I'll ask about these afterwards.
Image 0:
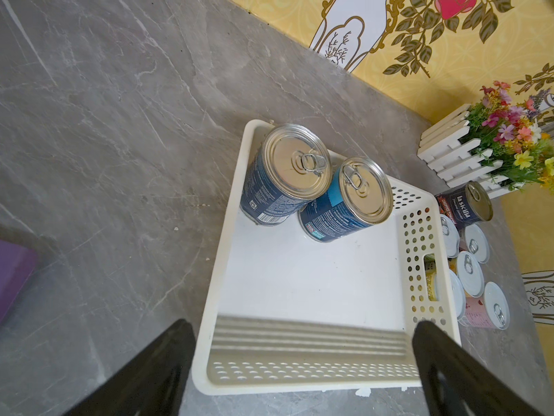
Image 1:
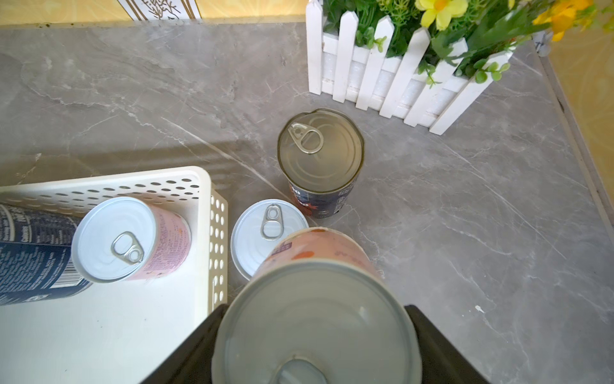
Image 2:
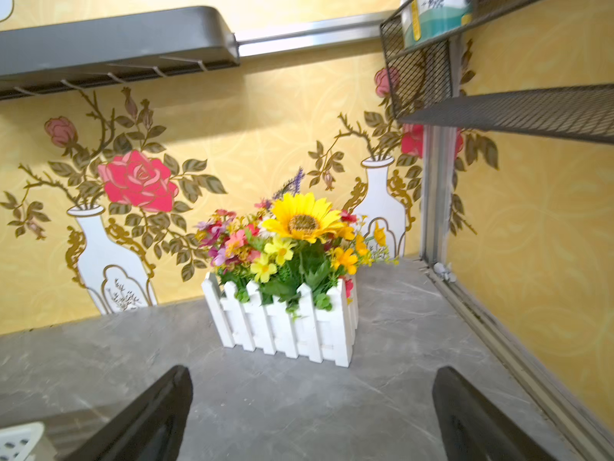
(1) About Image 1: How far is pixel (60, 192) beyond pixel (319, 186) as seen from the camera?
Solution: Approx. 3.2 cm.
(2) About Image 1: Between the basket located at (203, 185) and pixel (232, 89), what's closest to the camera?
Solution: The basket located at (203, 185).
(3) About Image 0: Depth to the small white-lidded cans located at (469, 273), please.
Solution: Approx. 38.7 cm.
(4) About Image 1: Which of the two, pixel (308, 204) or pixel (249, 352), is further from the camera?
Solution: Pixel (308, 204).
